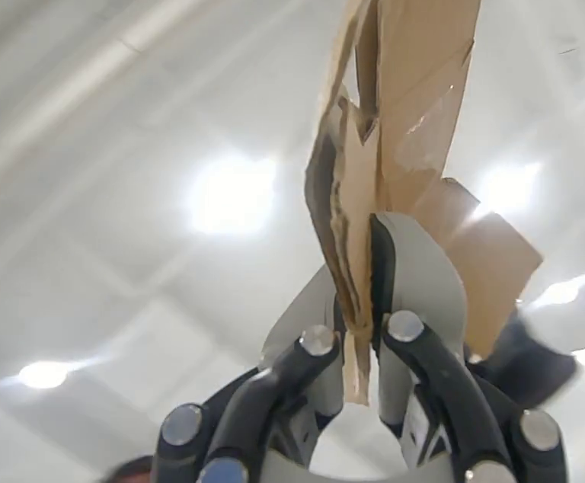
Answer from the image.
**Say the depth of the spot at column 223, row 363. Use feet. No need to be exact. Number only.**
14

**The spot at column 533, row 88 and the spot at column 209, row 410: which is further from the camera?**
spot at column 533, row 88

**I'd like the distance from the camera to the spot at column 131, row 273. Use feet. No need to be exact. Number only.**
13

**Determine the distance from the spot at column 110, row 55 to the spot at column 533, row 88. Use feet. No need to be exact. Number only.**
14

**Give me the range from the camera to the spot at column 110, row 55. Use feet. No need to be exact. Number only.**
12

**Tell me how far into the scene the spot at column 151, row 193 sits, measured from the camera. Use feet. No need to be exact. Number only.**
13

**Depth reading at the spot at column 46, row 141 (feet)? No need to be exact. Number only.**
12

**Based on this photo, what's the distance between the spot at column 131, row 273 and the spot at column 223, row 363 (feet)? No need to be exact. Number only.**
5

